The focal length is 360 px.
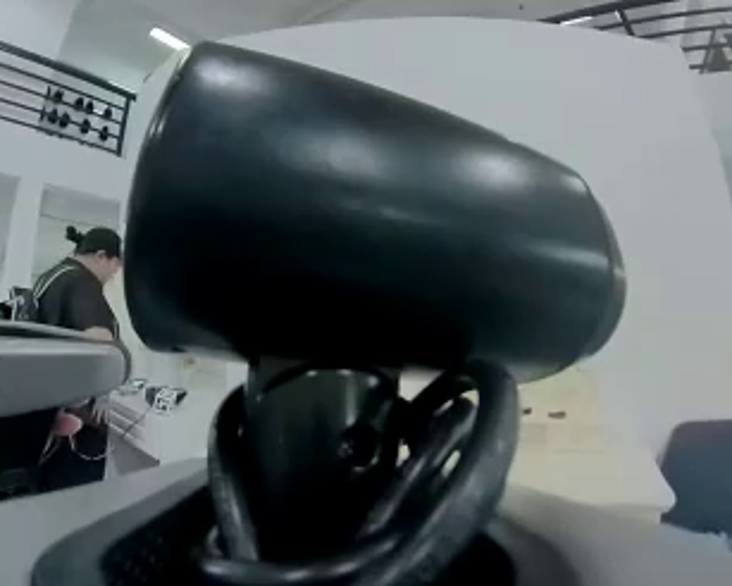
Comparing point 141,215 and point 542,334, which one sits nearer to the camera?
point 141,215

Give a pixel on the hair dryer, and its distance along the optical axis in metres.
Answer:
(370, 232), 0.079 metres

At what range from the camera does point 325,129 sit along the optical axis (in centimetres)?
7.5

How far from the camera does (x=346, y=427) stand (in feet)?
0.278

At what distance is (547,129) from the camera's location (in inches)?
44.94

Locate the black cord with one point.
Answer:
[361,556]

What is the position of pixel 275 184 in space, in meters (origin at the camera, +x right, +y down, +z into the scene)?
(-0.018, -0.023, 0.071)

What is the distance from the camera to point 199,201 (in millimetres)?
65

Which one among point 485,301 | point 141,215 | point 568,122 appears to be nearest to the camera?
point 141,215

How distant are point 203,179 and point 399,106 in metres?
0.052

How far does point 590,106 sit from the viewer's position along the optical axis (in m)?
1.085

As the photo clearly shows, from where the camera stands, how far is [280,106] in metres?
0.071

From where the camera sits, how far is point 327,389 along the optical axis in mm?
86

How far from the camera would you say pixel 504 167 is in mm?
93

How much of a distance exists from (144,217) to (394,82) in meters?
1.581

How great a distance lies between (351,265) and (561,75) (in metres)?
1.487

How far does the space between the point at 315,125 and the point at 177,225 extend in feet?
0.121

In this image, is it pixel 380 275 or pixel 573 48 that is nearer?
pixel 380 275

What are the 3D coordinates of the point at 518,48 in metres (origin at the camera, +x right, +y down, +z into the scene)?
(0.611, -0.916, 1.199)
